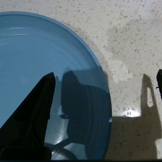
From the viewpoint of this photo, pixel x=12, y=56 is 7.0 inches away.
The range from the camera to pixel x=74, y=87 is 6.2 inches.
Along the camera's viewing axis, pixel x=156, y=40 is 6.1 inches out.
